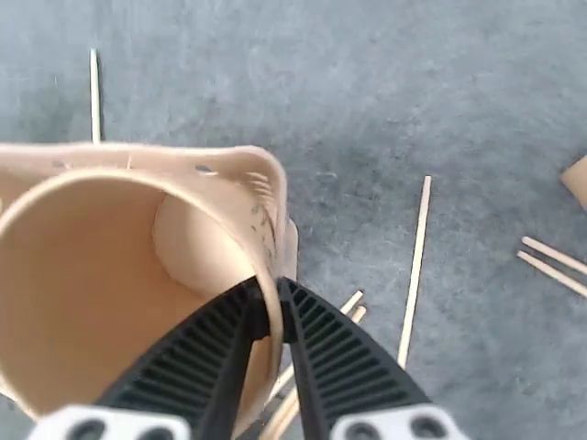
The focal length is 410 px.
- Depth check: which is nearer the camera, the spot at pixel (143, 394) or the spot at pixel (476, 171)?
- The spot at pixel (143, 394)
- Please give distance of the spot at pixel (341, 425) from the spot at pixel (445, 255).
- Around 258 millimeters
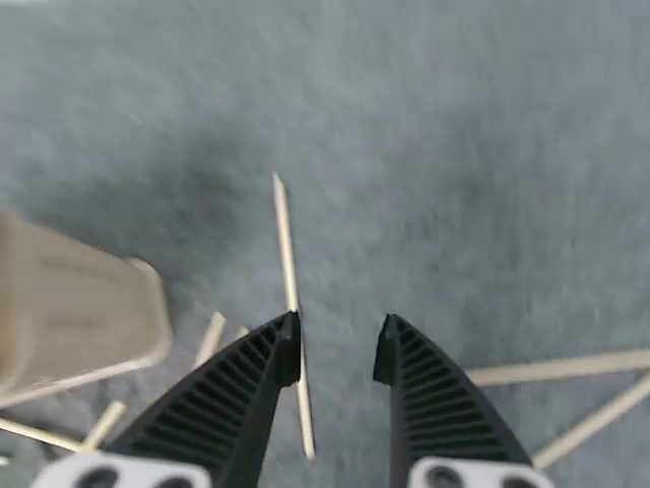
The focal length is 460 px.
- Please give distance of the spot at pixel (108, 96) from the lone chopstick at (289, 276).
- Around 191 millimeters
